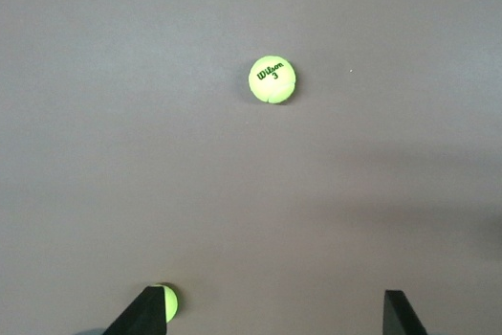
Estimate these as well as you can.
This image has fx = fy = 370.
Query: Which way is the ball @ [272, 75], left or right of the gripper jaws?
Result: Aligning the TCP with the ball @ [272, 75] requires a shift to the left.
Query: Gripper vs the ball @ [272, 75] in the camera picture: move up or move down to point straight at it?
Result: To point straight at the ball @ [272, 75], the robot's hand shifts in its camera picture up.
Query: How far to go forward till I'm level with the ball @ [272, 75]?
Result: The forward offset of the ball @ [272, 75] from the gripper's fingertips along the tool axis is 37.6 cm.
